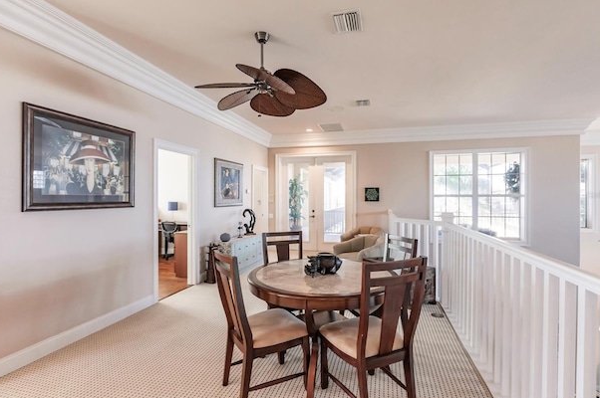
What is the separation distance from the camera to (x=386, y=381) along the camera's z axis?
7.23 ft

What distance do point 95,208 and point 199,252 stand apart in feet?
6.26

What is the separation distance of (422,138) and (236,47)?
466cm

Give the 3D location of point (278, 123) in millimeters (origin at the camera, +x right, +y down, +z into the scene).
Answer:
(-416, -1480, 5961)

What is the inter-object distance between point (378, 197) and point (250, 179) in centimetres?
278

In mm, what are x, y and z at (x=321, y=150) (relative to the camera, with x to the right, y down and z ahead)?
(499, -1117, 6990)

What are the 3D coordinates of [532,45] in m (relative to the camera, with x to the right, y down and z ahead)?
(2.21, -1.46, 2.83)

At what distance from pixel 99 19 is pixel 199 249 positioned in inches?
122

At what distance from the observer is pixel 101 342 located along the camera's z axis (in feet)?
9.11

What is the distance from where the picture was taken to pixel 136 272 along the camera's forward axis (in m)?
3.48

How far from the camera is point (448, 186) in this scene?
633 cm

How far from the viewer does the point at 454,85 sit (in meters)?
3.87

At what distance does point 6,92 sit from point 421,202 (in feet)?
20.7

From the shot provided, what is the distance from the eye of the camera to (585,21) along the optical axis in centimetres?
244

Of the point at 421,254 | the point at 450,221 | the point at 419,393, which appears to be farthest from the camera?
the point at 421,254

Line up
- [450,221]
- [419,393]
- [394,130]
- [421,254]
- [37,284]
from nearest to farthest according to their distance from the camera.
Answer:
1. [419,393]
2. [37,284]
3. [450,221]
4. [421,254]
5. [394,130]

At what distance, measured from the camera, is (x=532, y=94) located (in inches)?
164

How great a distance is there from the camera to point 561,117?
17.9ft

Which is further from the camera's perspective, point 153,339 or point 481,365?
point 153,339

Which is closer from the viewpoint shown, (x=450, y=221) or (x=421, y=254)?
(x=450, y=221)

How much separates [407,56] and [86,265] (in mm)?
3748

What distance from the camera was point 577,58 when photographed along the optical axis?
122 inches

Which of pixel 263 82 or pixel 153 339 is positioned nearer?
pixel 263 82
